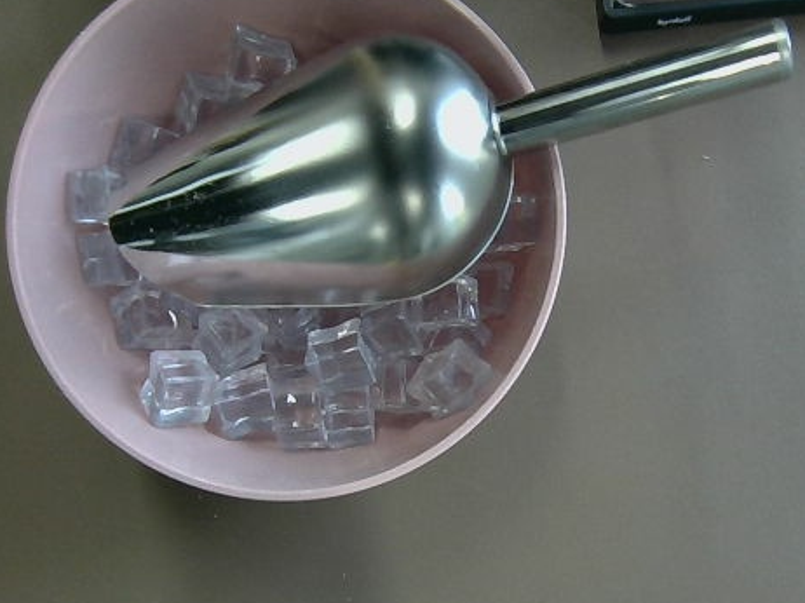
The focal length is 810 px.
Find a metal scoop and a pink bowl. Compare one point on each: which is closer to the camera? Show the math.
Metal scoop: at (358, 183), depth ≈ 27.2 cm
Pink bowl: at (126, 65), depth ≈ 30.3 cm
Depths: 27.2 < 30.3
Closer to the camera: metal scoop
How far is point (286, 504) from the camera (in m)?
0.38
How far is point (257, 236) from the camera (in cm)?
28.4
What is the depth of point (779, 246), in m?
0.38
